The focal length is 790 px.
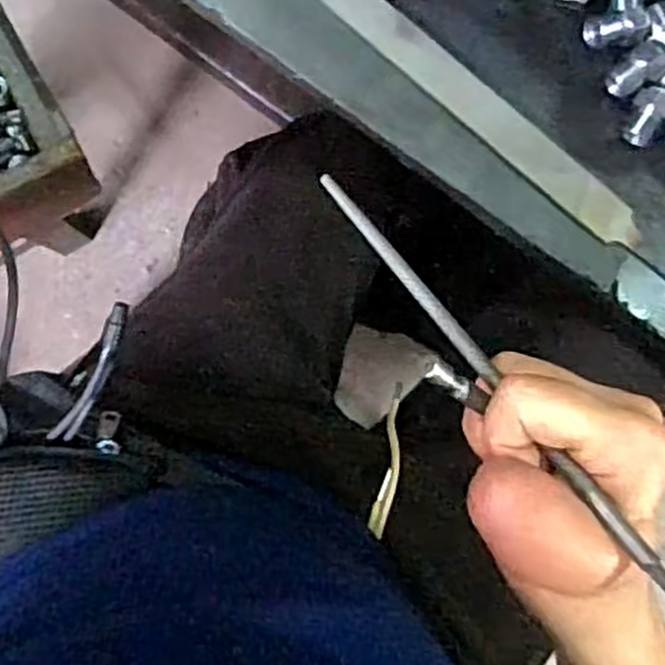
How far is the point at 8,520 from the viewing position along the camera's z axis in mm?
437

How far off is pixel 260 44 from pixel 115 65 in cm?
63.9

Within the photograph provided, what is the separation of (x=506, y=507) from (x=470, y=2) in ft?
0.930

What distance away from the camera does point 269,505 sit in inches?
19.16

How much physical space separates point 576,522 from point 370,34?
10.71 inches

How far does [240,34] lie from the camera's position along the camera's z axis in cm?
40.7

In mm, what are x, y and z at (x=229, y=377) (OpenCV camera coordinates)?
(-70, 26, 520)

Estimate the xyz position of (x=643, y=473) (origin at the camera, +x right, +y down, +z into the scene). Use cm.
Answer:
(9.6, 4.2, 26.7)

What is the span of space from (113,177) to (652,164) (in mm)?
702

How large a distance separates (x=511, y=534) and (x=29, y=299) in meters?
0.803

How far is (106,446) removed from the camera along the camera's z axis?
458 mm

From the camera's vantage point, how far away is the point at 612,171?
44.5 centimetres

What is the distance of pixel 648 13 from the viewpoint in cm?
42.5

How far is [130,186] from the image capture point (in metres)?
0.969

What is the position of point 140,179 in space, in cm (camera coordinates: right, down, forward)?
(-24.8, -19.8, 96.9)

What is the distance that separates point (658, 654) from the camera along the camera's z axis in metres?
0.306

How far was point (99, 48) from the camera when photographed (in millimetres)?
973
